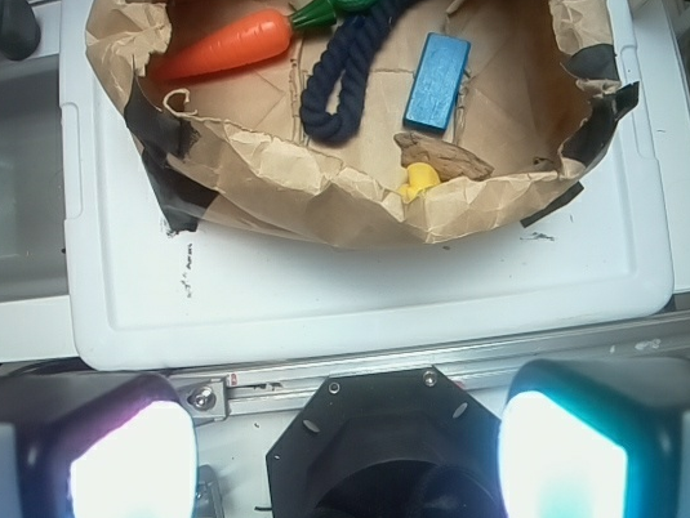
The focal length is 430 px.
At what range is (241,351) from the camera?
28.4cm

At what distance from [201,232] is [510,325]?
216 mm

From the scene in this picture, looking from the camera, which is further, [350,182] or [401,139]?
[401,139]

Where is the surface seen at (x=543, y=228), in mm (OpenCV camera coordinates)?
(134, -20, 286)

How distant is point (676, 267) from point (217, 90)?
1.123ft

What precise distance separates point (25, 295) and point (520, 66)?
15.14 inches

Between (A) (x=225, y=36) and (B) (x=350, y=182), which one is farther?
(A) (x=225, y=36)

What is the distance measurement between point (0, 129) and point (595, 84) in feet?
1.27

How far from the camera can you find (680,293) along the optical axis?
28.5 cm

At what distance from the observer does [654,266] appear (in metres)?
0.28

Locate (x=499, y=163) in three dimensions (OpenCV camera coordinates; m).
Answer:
(0.105, -0.065, 0.286)

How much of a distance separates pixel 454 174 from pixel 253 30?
0.16m

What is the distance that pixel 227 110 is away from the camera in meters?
0.29

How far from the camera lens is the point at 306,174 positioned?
182mm

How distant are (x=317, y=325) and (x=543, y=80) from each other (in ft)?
0.74

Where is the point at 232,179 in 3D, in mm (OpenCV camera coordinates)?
(-50, -36, 189)

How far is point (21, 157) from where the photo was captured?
0.955 ft

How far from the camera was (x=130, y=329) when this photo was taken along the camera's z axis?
28.5cm

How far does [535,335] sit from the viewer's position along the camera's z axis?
28.4 centimetres

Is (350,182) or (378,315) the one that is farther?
(378,315)

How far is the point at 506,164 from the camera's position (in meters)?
0.29
